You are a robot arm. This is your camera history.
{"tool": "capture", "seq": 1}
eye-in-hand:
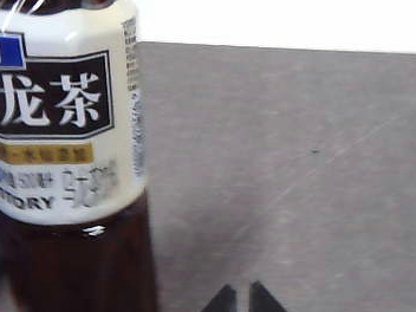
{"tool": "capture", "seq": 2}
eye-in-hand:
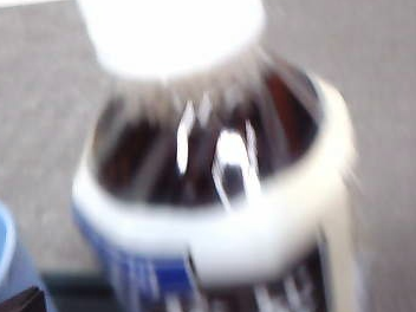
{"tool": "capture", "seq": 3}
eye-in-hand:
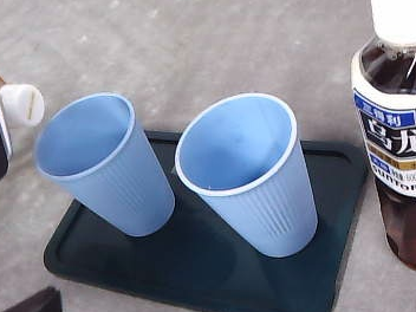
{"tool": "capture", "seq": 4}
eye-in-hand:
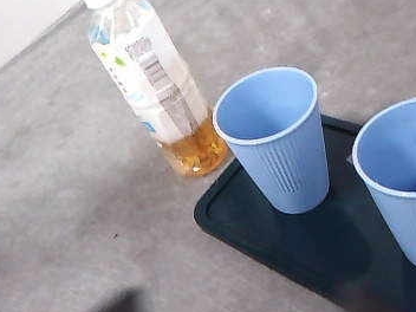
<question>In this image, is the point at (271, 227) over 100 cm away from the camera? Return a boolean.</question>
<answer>false</answer>
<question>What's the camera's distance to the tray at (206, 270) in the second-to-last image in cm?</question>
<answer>42.0 cm</answer>
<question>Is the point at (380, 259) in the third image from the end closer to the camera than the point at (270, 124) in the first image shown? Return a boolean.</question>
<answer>true</answer>
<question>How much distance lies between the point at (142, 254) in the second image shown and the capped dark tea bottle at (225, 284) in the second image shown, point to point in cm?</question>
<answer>1.8 cm</answer>
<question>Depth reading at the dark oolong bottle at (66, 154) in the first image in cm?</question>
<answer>20.1 cm</answer>
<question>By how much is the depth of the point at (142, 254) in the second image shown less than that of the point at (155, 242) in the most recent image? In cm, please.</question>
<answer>40.1 cm</answer>
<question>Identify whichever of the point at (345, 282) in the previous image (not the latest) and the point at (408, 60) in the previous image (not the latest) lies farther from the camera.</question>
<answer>the point at (345, 282) in the previous image (not the latest)</answer>
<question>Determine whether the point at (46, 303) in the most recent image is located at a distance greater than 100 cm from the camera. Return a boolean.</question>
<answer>false</answer>
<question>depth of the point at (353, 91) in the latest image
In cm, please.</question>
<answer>53.9 cm</answer>
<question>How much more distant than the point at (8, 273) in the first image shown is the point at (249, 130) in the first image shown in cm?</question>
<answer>25.4 cm</answer>
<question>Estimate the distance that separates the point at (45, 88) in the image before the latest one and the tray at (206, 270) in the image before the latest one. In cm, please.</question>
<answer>36.1 cm</answer>
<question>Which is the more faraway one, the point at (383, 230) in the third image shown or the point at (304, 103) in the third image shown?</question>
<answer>the point at (304, 103) in the third image shown</answer>
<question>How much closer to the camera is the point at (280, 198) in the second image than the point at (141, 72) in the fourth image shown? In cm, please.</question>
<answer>34.6 cm</answer>
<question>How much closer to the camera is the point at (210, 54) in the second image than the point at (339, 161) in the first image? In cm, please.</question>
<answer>34.1 cm</answer>
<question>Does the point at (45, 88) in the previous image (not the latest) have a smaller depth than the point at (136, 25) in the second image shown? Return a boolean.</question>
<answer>false</answer>
